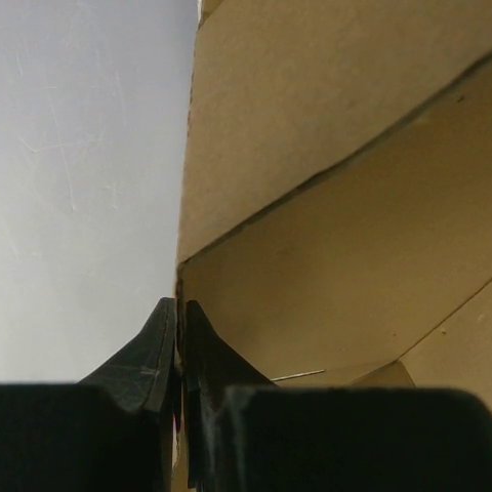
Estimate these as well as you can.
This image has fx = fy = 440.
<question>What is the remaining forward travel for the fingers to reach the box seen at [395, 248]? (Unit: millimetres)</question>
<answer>Close to 47 mm.</answer>
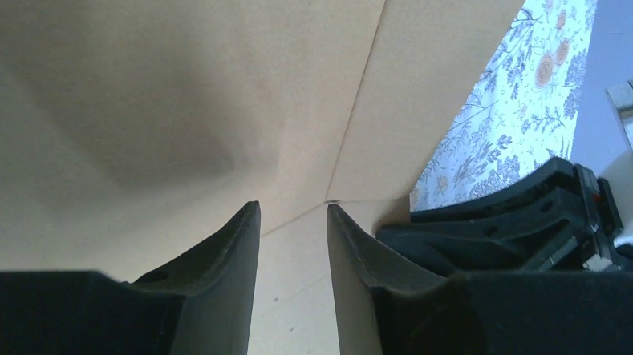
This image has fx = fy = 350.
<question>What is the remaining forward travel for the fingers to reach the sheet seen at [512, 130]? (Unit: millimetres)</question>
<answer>Close to 191 mm.</answer>
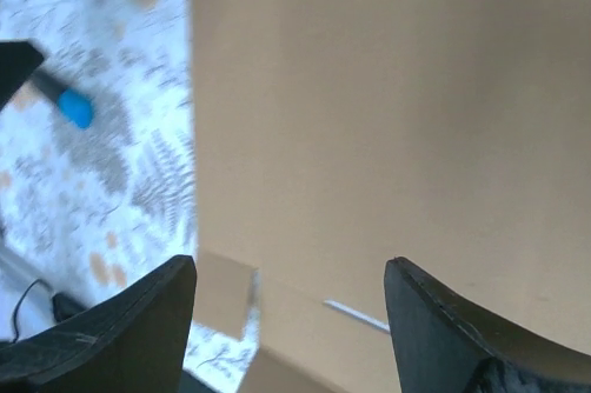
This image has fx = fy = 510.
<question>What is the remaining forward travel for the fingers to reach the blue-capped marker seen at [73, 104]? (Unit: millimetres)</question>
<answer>Close to 282 mm.</answer>
